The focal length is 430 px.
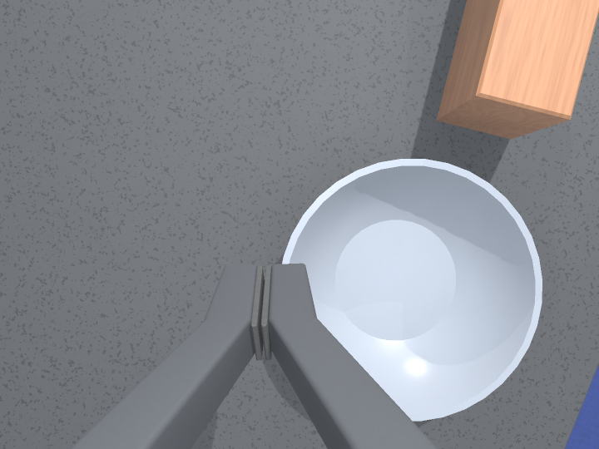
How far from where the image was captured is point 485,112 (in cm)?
18.0

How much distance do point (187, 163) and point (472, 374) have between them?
165mm

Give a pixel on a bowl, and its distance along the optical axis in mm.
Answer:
[423,280], 208 mm

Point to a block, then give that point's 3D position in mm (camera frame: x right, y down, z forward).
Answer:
[517,65], at (83, -61, 162)

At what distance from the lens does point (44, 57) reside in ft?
0.675

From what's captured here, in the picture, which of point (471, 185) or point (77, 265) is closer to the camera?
point (471, 185)

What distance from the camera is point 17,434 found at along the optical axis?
212mm

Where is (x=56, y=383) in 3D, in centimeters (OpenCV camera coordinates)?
(-12.0, 7.9, 21.1)

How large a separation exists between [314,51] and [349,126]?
40mm

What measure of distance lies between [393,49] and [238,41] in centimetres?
7.6

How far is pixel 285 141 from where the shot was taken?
0.209 m

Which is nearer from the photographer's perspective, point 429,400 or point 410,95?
point 429,400

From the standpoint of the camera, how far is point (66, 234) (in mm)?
209

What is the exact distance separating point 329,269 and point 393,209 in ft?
0.139

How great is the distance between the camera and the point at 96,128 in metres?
0.207

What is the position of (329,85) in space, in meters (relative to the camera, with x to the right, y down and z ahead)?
(0.015, -0.068, 0.208)

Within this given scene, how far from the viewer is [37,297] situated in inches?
8.25

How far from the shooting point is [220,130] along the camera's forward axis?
0.208 metres
